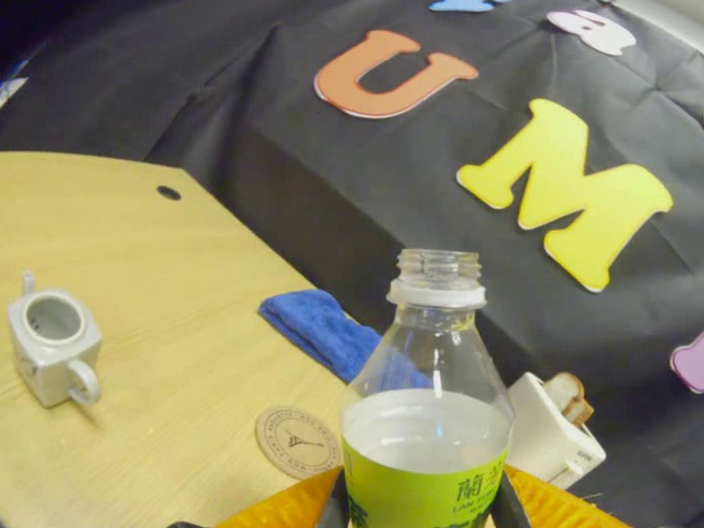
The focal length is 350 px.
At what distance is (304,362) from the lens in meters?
0.42

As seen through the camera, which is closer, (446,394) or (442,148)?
(446,394)

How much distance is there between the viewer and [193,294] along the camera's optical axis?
40.6cm

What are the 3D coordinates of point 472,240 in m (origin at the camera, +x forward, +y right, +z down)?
(0.554, 0.201, -0.048)

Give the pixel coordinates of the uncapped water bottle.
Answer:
[426, 437]

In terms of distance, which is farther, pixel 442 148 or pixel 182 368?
pixel 442 148

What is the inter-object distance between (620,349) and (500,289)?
0.834ft

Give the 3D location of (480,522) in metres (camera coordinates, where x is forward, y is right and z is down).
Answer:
(0.082, 0.040, 0.102)

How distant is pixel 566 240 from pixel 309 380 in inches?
18.72

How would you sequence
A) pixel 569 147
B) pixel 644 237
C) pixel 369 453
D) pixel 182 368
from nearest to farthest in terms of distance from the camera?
1. pixel 369 453
2. pixel 182 368
3. pixel 644 237
4. pixel 569 147

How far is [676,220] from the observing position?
0.42m

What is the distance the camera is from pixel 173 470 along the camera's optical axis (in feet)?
0.60

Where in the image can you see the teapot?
(52,343)

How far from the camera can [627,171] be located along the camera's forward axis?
0.47 meters

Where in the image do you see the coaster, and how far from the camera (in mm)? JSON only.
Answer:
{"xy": [296, 442], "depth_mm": 282}

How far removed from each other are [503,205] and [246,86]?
743mm

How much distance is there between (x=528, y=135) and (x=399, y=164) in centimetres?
25.2

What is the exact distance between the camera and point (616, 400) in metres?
0.43

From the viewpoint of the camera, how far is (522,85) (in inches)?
22.30

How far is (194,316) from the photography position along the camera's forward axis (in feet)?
1.21
